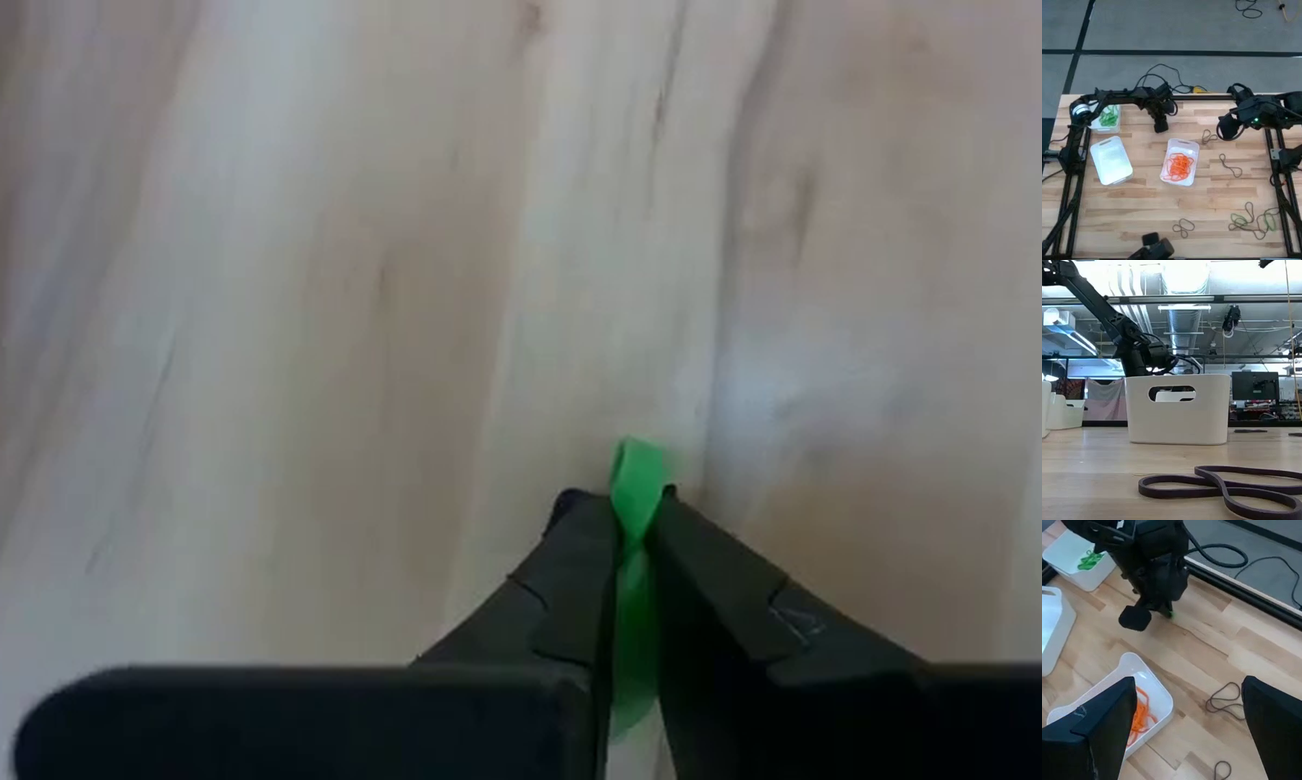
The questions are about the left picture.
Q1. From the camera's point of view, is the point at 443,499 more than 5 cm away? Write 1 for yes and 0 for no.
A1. 1

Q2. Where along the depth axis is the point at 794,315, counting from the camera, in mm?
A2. 105 mm

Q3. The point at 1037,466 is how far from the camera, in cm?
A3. 10.4 cm

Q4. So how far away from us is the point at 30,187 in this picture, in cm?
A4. 10.9 cm

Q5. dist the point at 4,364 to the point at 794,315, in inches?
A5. 4.7 in

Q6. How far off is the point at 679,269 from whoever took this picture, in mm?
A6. 106 mm

